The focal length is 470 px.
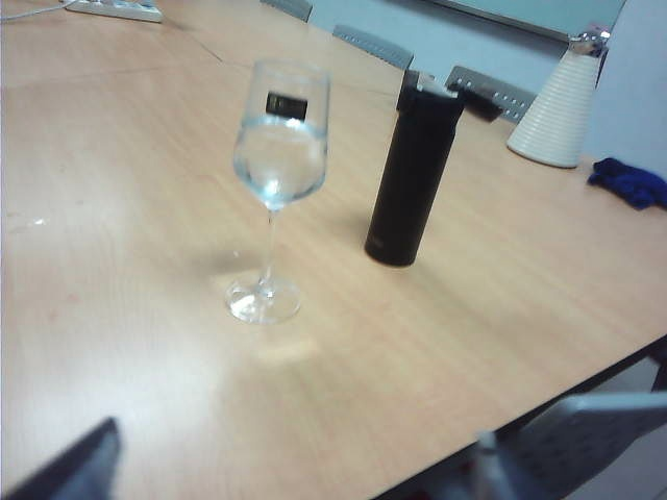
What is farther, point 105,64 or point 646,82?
point 646,82

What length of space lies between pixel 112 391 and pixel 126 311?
0.297 feet

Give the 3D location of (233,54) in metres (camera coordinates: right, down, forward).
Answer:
(-0.323, -0.587, 1.417)

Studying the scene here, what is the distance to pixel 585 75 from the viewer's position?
1.024 m

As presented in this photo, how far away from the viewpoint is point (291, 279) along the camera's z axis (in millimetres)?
506

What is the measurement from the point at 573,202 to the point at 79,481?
938mm

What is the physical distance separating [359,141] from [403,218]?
0.450 meters

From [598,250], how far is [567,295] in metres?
0.182

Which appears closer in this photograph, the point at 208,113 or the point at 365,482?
the point at 365,482

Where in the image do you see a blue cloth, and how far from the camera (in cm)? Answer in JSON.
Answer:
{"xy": [630, 183], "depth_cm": 96.1}

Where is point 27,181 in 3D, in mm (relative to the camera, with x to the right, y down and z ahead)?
(-380, -84, 574)

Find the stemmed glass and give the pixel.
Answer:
[280,156]

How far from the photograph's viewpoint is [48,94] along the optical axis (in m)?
0.836

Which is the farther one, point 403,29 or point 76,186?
point 403,29

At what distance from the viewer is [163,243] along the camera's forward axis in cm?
52.0

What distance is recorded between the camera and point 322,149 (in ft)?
1.226

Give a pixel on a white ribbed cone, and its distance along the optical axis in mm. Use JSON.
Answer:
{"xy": [558, 116], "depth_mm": 1051}

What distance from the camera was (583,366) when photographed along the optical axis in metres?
0.473

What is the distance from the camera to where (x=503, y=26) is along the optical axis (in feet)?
9.672

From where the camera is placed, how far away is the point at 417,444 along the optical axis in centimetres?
35.6
